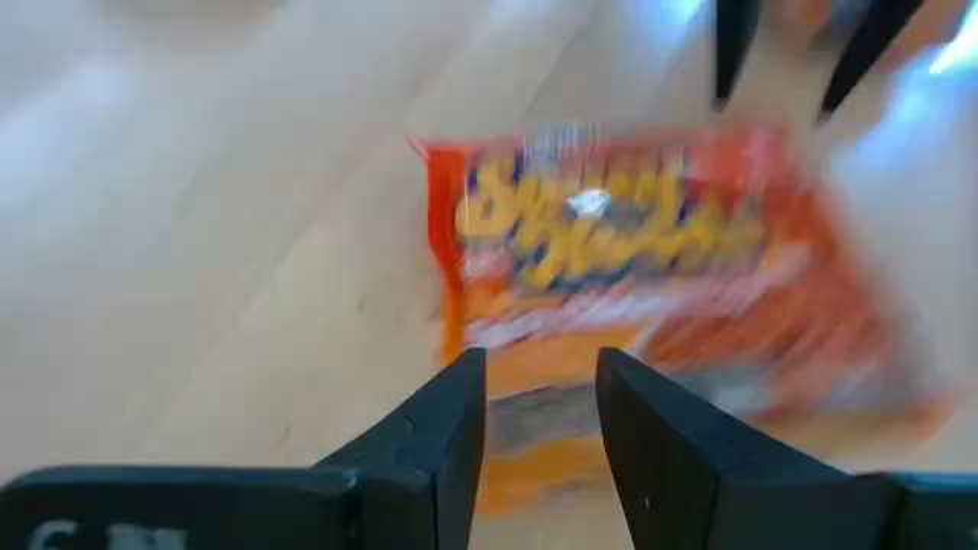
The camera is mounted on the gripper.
Query: Is the gap between the fingertips and the packet at 644,242 smaller than 4 in? Format: JSON
Result: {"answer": true}
